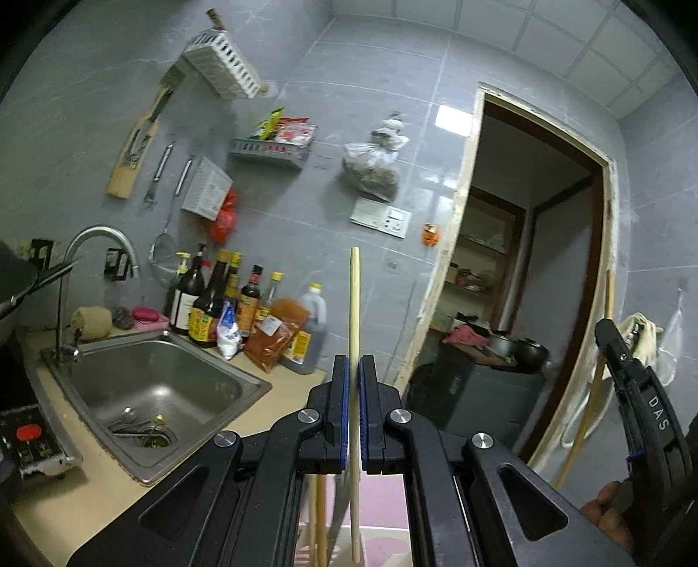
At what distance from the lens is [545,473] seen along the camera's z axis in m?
0.704

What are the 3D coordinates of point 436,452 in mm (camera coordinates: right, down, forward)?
(23, 43, 61)

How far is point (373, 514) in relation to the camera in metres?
0.280

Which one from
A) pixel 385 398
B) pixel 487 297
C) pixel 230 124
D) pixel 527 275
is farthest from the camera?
pixel 487 297

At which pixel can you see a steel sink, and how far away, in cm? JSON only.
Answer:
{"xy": [152, 387], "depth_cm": 52.9}

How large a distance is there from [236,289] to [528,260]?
78.37 inches

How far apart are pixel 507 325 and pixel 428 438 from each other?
6.943ft

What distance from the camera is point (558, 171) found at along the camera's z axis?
136.9 cm

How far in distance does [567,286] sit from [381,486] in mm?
1472

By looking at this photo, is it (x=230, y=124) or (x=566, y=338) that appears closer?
(x=230, y=124)

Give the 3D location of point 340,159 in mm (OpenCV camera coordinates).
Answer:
(-31, -445, 803)

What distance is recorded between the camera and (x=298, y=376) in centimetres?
70.2

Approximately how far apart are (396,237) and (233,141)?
631 millimetres

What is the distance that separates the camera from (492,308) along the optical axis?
196.1 centimetres

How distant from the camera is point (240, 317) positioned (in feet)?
2.508

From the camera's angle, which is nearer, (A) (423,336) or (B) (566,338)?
(A) (423,336)

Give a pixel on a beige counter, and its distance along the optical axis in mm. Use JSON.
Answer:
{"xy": [261, 418], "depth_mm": 441}

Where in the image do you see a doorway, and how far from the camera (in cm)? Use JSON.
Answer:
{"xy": [523, 284], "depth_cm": 173.2}

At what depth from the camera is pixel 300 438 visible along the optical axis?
0.070 m

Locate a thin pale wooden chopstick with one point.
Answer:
[354,314]

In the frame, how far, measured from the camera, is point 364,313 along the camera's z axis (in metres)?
0.801
